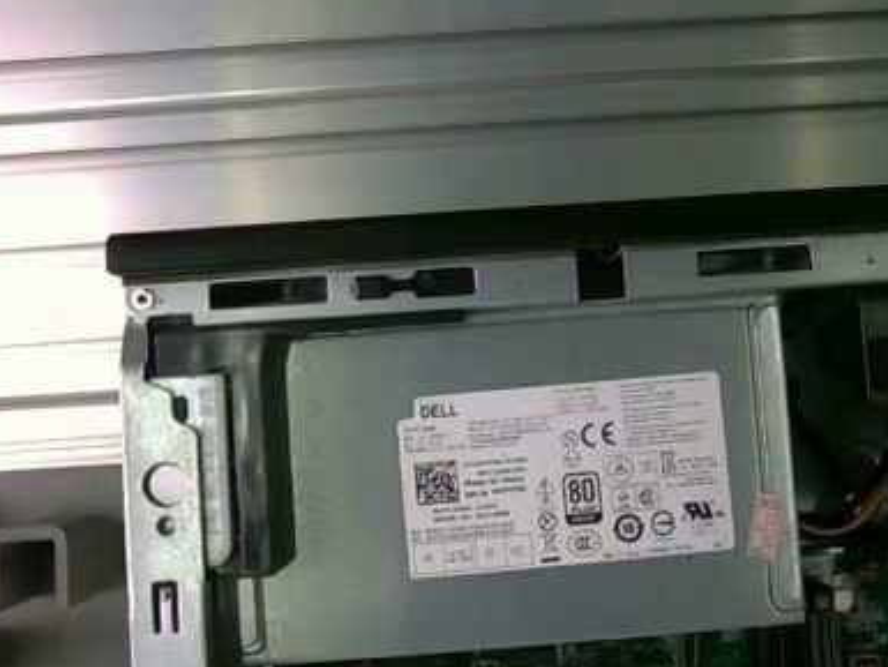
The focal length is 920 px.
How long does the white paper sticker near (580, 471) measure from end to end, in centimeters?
7.7
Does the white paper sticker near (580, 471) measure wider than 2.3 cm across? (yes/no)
yes
